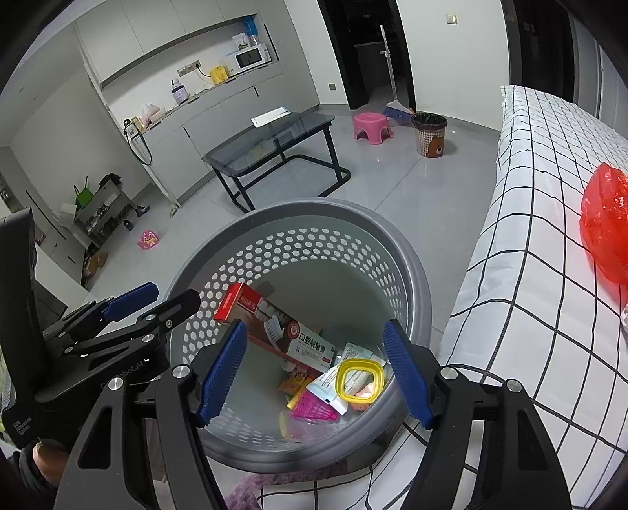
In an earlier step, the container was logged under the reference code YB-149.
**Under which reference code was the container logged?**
The container was logged under the reference code YB-149.

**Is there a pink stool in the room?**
Yes, a pink stool is present.

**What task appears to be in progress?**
Handling a basket of assorted items.

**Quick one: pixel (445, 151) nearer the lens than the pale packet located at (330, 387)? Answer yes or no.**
no

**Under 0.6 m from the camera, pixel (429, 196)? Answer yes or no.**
no

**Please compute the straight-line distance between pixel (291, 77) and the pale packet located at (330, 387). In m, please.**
That's roughly 2.92 m.

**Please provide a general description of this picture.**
Black grippers with blue pads are positioned around a grey perforated basket containing assorted items, in a light-coloured room with a low table and cabinets.

